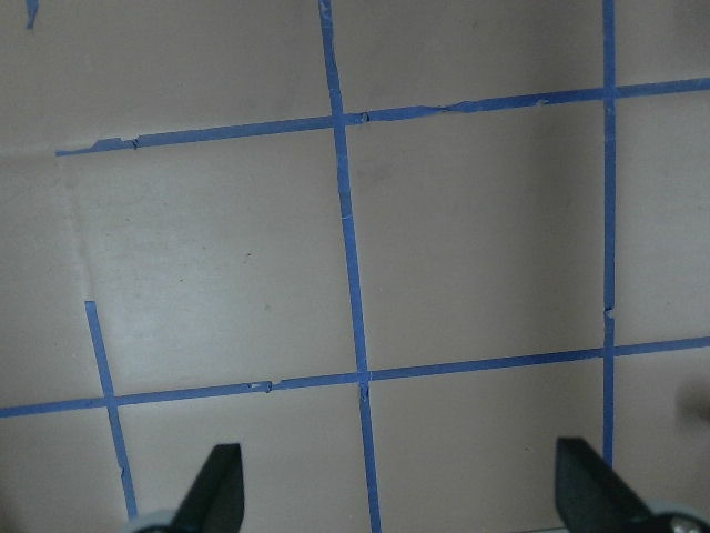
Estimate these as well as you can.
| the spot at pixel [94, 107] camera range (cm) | 44.7 |
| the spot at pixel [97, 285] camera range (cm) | 48.0 |
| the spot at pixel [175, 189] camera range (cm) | 46.2 |
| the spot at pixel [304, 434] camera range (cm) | 51.4 |
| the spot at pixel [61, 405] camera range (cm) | 50.4 |
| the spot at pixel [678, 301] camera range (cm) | 49.0 |
